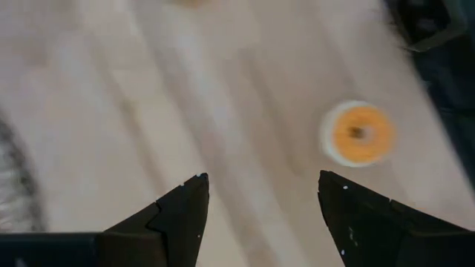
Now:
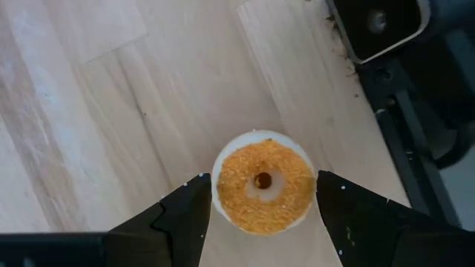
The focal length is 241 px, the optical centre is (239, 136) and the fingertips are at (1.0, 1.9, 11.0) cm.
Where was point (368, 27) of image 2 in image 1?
[417, 25]
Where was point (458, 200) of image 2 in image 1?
out of view
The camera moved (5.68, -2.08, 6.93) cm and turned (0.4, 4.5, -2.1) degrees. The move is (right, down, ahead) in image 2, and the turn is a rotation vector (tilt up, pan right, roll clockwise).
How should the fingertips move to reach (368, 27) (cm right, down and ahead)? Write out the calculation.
In image 1: (417, 25)
Lens distortion: small, but the point shifts too little to triangulate reliably
Depth: about 9.2 cm
Right of the camera = (x - centre x) * depth / focal length = (368 - 239) * 9.2 / 241 = 4.9 cm
Down from the camera = (y - centre y) * depth / focal length = (27 - 136) * 9.2 / 241 = -4.2 cm
From the fingertips = (right, down, depth) - fingertips = (4.9, -4.2, 9.2) - (1.0, 1.9, 11.0) = (3.9, -6.1, -1.8) cm
Is that point where the fingertips would close? no
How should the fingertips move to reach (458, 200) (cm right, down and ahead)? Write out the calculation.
In image 1: out of view, so can't triangulate
Depth: about 11.4 cm
Right of the camera: about 10.5 cm
Down from the camera: about 3.1 cm
From the fingertips = (right, down, depth) - fingertips = (10.5, 3.1, 11.4) - (1.0, 1.9, 11.0) = (9.5, 1.2, 0.4) cm
Is that point where the fingertips would close? no
